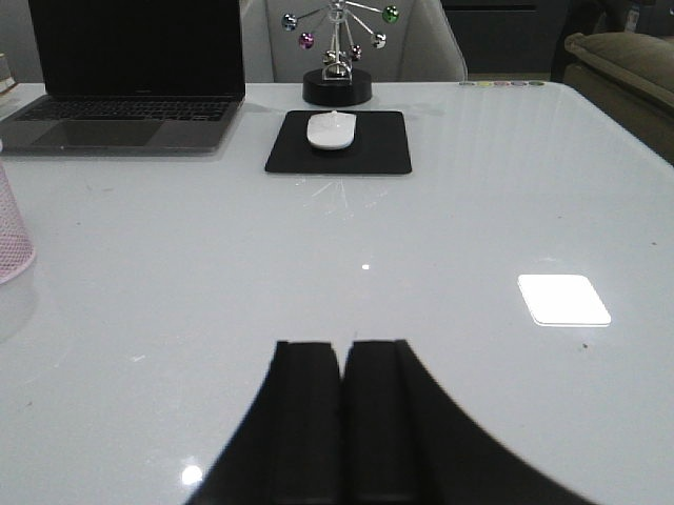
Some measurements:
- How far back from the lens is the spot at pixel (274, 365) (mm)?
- From the viewpoint of this photo, the spot at pixel (274, 365) is 105 mm away.
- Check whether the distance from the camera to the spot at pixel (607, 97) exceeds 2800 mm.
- No
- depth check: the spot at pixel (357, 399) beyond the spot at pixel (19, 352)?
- No
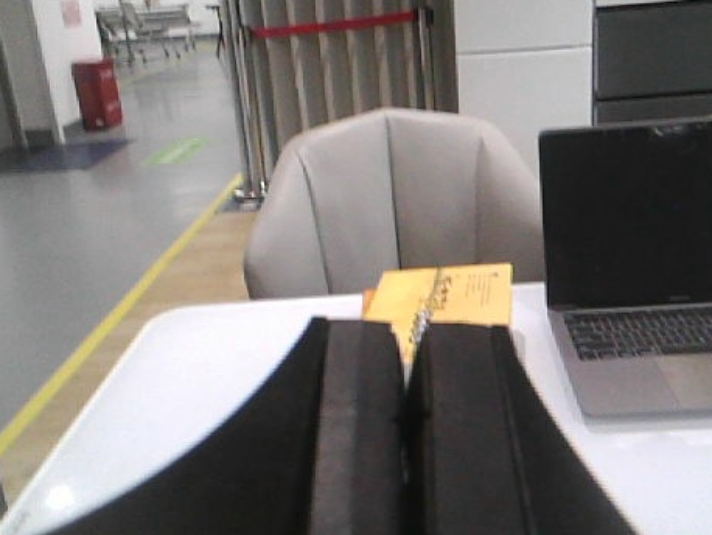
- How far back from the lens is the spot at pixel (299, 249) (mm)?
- From the viewpoint of this photo, the spot at pixel (299, 249) is 1164 mm away.
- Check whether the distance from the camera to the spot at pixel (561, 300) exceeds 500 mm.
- Yes
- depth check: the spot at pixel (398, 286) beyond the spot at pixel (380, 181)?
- No
